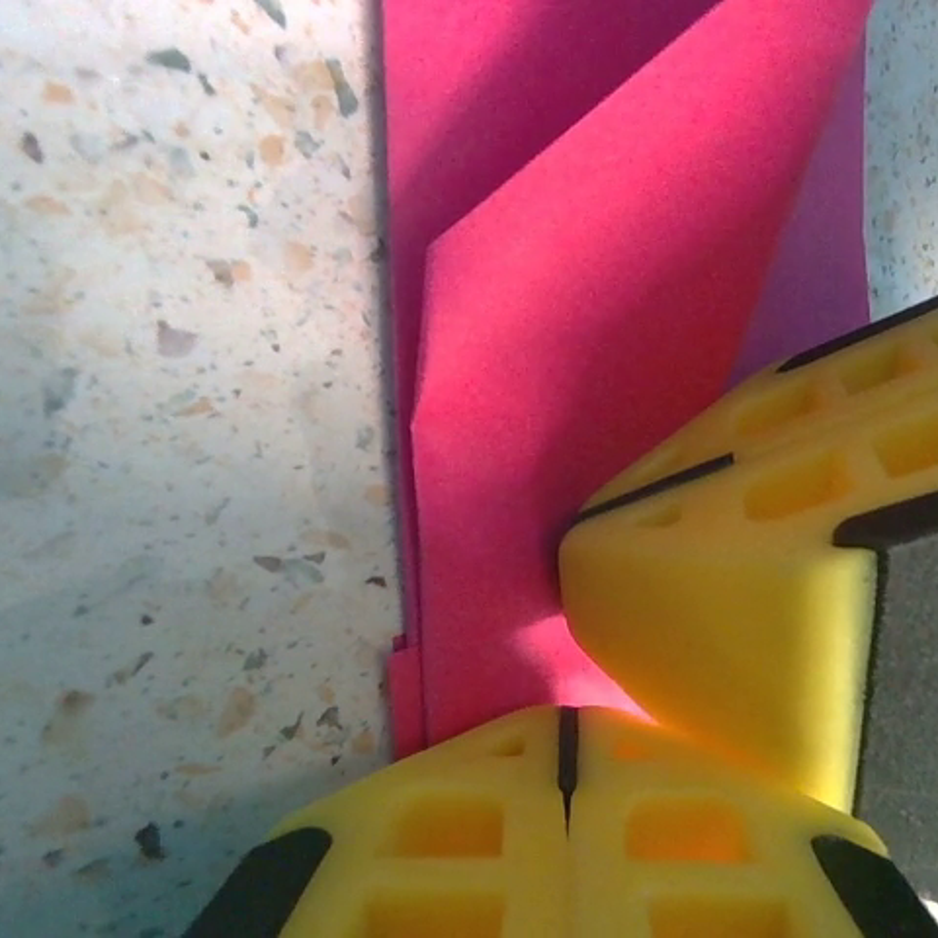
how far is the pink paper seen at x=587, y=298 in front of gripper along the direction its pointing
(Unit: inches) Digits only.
0.7
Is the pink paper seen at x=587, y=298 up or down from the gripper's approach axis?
up
